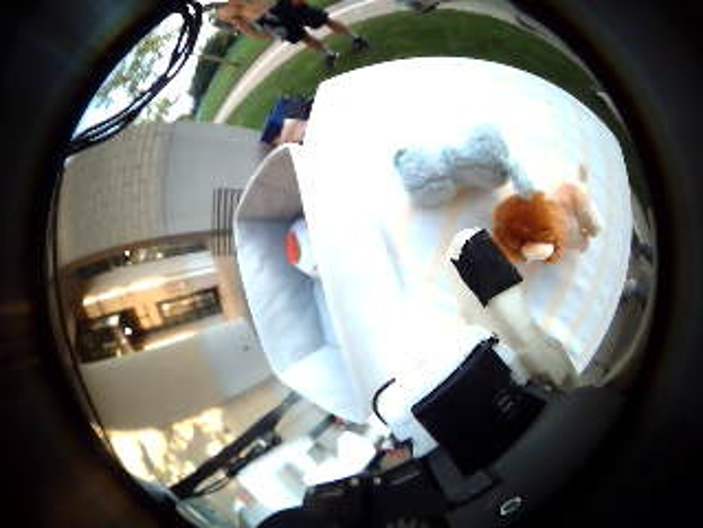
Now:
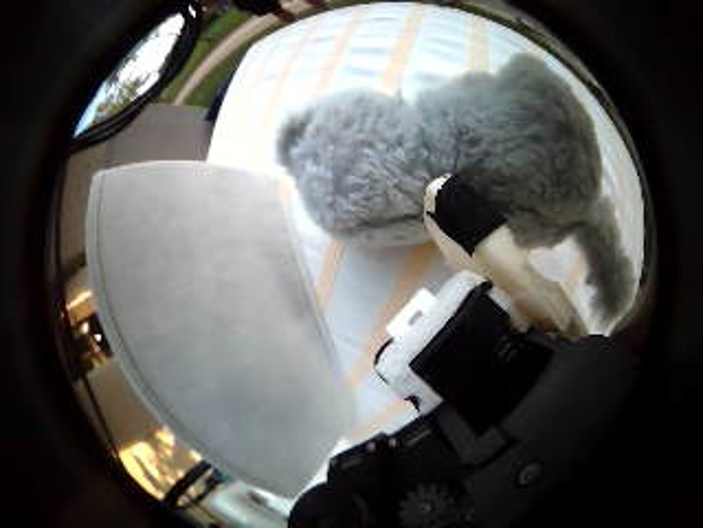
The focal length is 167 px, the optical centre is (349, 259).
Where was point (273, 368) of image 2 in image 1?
[376, 274]
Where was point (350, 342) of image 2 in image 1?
[416, 274]
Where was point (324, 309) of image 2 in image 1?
[399, 253]
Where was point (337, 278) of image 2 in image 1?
[409, 230]
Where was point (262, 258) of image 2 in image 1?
[370, 214]
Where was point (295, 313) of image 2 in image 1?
[385, 250]
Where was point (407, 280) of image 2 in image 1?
[449, 224]
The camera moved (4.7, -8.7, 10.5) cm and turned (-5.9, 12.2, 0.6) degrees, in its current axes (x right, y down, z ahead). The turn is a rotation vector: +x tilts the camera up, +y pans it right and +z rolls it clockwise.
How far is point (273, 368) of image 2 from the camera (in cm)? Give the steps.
In image 1: (376, 274)
Lens distortion: too large to triangulate
Estimated depth ~ 10.7 cm
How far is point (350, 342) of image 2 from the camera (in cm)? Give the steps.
In image 1: (416, 274)
Lens distortion: small
Corrected for the turn = (416, 274) rotated by (5.9, -12.2, -0.6) degrees = (377, 256)
Shift in y = 256 - 342 = -86 px
Pixels from centre = 256 - 259 = -3 px
Depth = (focal length * move down - pixels from centre * move ahead) / shift = (167 * (-8.7) - (-3) * 10.5) / (-86) = (-1452.9 - (-31.5)) / (-86) = -1421.4 / (-86) = 16.5 cm
